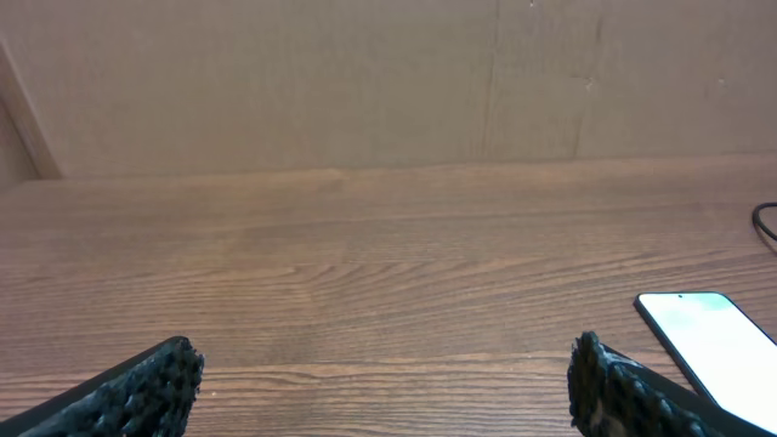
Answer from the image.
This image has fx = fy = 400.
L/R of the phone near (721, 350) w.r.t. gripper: Right.
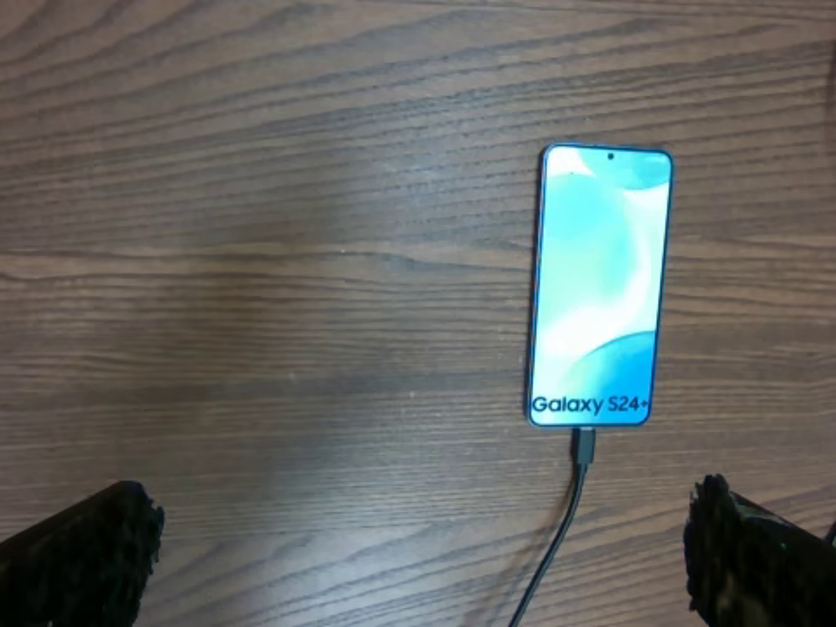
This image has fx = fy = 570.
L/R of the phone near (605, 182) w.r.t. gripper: Right.
